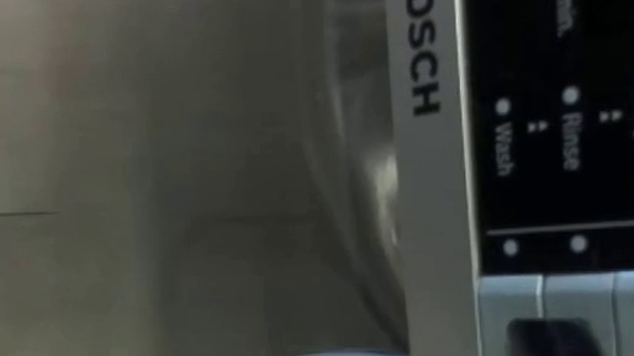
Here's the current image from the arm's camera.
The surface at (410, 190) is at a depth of 0.213 m.
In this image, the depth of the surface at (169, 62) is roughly 1.008 m.
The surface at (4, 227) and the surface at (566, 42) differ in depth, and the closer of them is the surface at (566, 42).
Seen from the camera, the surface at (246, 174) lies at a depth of 1.059 m.
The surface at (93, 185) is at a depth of 0.951 m.
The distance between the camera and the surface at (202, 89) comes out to 1.029 m.
